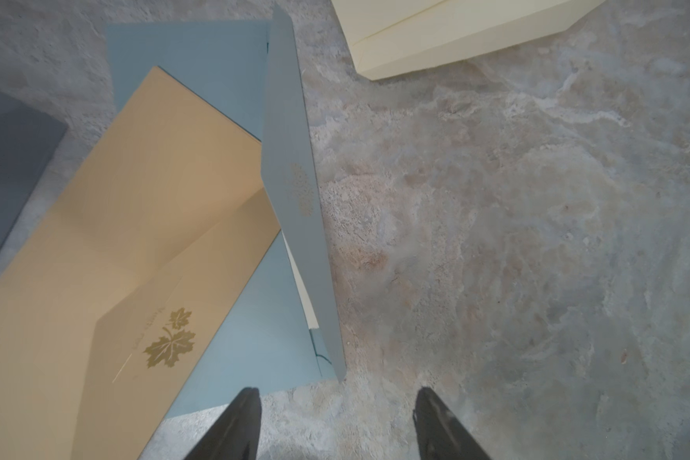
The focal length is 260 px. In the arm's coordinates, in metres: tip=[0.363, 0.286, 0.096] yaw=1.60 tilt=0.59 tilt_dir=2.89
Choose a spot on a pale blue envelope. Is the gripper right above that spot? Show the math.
Pale blue envelope: at (194, 52)
Where the gripper would land: (313, 345)
Offset right in the picture ≈ -0.079 m
Offset up in the picture ≈ 0.173 m
Picture right, in the arm's axes = (cos(yaw), sin(yaw)) = (cos(1.60), sin(1.60)) = (-0.029, 1.000)
Picture up, in the arm's axes = (-sin(yaw), cos(yaw)) = (-1.000, -0.029)
Move = offset right × picture right + offset up × picture up = -0.079 × (-0.029, 1.000) + 0.173 × (-1.000, -0.029) = (-0.171, -0.084) m
New position = tip + move = (0.363, 0.286) + (-0.171, -0.084) = (0.192, 0.202) m
Distance to move = √((-0.171)² + (-0.084)²) = 0.191 m
Lined up (within 0.02 m)? 0.191 ≥ 0.02, so no
